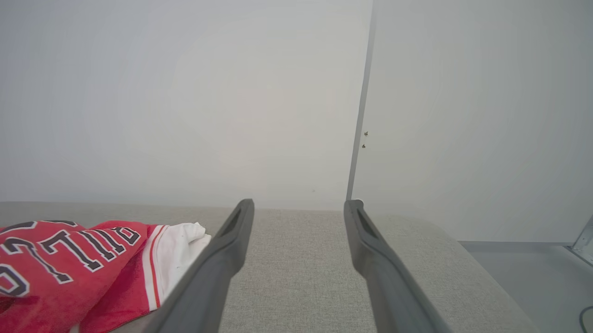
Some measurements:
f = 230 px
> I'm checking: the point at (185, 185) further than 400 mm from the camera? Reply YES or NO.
YES
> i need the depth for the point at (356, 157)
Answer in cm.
66.9 cm
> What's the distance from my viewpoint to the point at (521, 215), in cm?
75.6 cm
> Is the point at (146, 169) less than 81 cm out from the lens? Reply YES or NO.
YES
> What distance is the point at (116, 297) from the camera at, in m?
0.244 m
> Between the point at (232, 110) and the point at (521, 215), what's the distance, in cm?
99.8 cm
